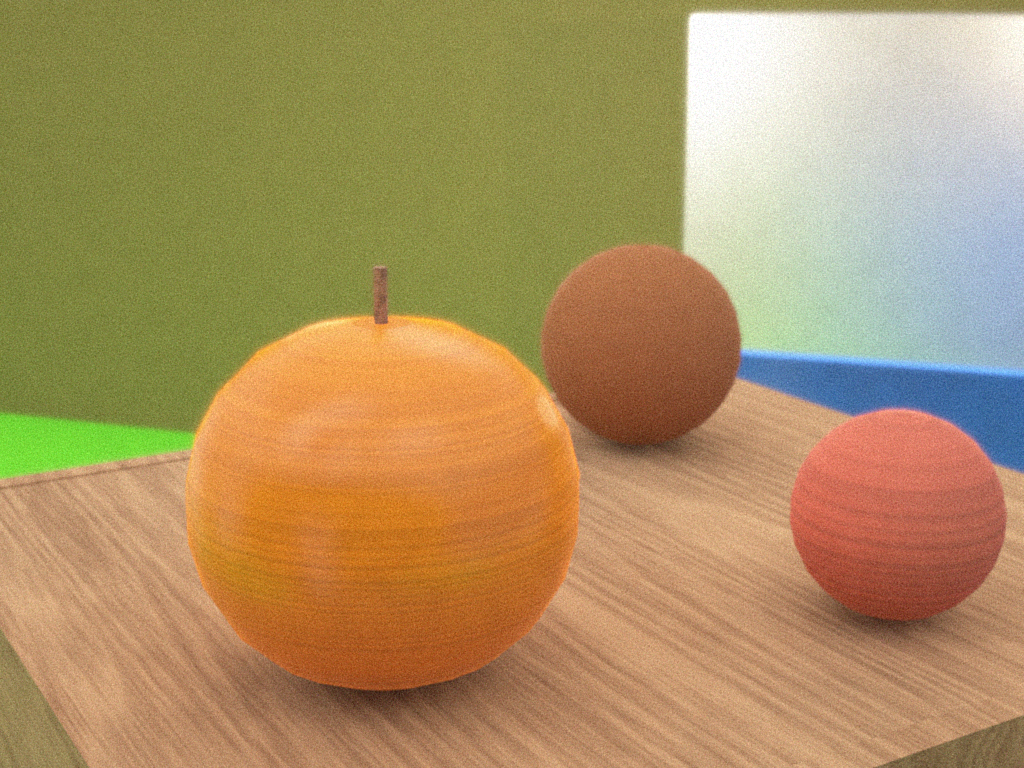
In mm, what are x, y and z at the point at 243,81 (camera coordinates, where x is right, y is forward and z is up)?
(-796, 4353, 897)

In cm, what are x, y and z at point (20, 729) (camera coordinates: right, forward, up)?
(-9.8, 29.2, -6.9)

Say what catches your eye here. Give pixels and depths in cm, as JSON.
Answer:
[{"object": "ball", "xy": [641, 344], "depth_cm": 38.9}]

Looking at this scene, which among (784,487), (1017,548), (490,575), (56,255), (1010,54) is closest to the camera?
(490,575)

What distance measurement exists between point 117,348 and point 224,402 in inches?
182.19

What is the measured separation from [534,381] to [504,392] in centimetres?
1.4

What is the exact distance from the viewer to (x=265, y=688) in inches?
10.67

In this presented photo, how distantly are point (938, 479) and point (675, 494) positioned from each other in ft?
0.346

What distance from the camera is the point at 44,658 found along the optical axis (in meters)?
0.283

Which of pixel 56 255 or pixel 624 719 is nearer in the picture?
pixel 624 719

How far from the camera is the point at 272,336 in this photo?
14.859ft

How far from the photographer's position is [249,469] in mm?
243

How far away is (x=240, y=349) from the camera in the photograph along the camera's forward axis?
4576mm

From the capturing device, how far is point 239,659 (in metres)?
0.283

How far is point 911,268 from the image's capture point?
110.99 inches

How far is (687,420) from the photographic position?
40.2 centimetres

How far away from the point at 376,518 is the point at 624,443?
19.3cm

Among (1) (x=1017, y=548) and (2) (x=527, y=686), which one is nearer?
(2) (x=527, y=686)
